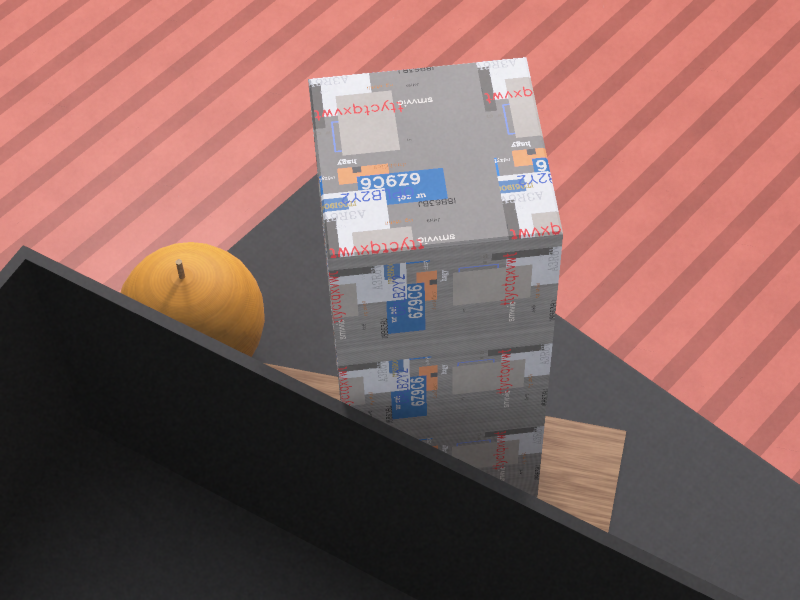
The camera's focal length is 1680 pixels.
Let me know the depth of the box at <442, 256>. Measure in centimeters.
49.5 cm
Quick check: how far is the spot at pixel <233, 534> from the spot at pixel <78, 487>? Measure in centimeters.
6.7 cm
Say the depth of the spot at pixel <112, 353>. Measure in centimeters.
61.4 cm
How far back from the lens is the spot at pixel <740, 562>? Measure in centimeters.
65.0 cm
